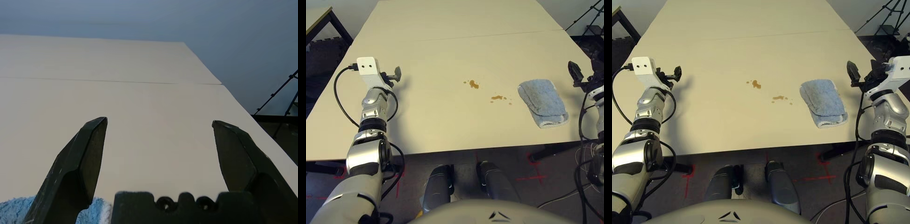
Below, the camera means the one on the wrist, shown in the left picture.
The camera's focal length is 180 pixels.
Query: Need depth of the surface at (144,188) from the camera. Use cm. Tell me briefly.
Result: Its depth is about 21.3 cm.
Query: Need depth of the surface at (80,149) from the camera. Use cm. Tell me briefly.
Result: Its depth is about 8.3 cm.
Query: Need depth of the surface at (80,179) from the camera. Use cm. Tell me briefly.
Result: Its depth is about 7.8 cm.
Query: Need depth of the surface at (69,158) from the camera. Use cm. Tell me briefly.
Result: Its depth is about 7.9 cm.
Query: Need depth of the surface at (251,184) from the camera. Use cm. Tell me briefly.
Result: Its depth is about 7.9 cm.
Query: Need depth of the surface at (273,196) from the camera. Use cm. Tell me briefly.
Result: Its depth is about 7.2 cm.
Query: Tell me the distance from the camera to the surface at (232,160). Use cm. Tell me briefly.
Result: 9.6 cm.
